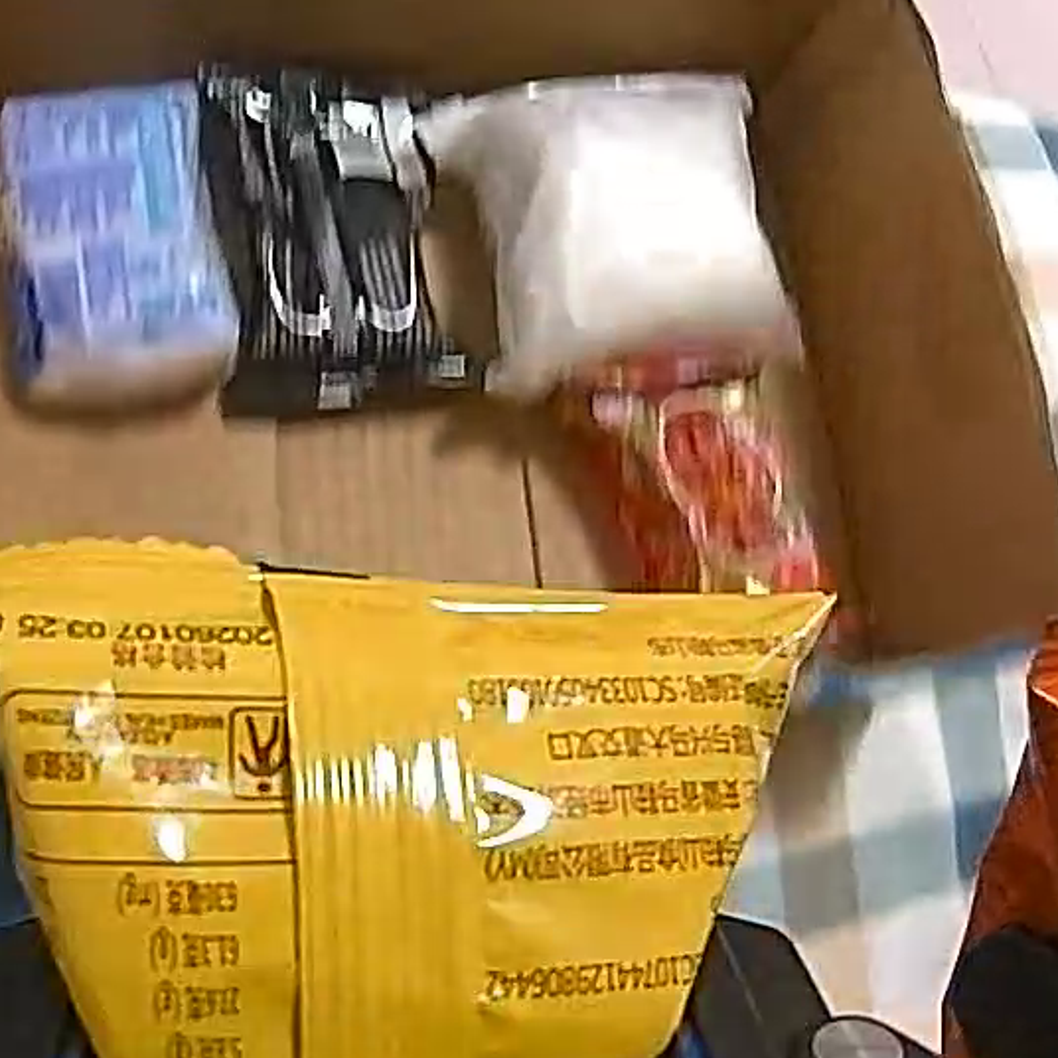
### Seen from the camera, in which direction would pushing the blue pack @ [109, 247] sideways first bring it nearer to the black pack @ [336, 247]: right or left?
right

### To centre the cardboard box @ [958, 267] in a zoomed-in view, which direction should the image itself be dragged, left or right?
left

### If a pointer landed on the blue pack @ [109, 247] when it was meant for the white pack @ [622, 227], which direction would correct it, left or right?
right

### If a cursor that belongs on the black pack @ [336, 247] sat on the white pack @ [622, 227] instead, which way would it be off, left or right?
right

